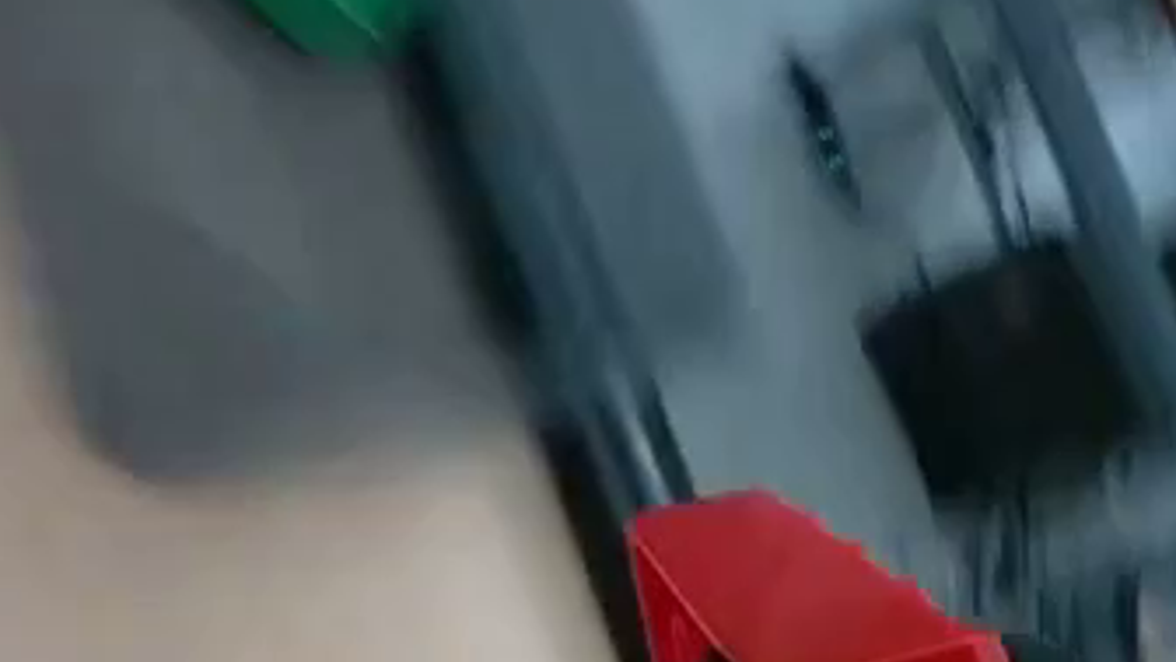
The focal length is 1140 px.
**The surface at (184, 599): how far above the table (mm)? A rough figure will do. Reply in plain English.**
Measured up from the table, the surface at (184, 599) is at 0 millimetres.

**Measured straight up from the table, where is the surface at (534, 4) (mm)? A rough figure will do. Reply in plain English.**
Measured up from the table, the surface at (534, 4) is at 49 millimetres.

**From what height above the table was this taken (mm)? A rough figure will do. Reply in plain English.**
The camera is 223 millimetres above the table.

